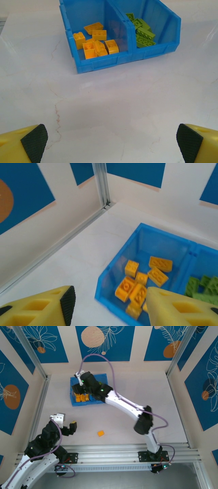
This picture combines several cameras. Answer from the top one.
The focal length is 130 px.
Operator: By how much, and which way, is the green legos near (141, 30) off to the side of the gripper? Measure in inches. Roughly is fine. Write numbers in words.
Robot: right four inches
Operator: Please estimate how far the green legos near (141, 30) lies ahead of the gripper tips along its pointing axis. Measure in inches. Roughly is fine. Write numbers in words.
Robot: seventeen inches
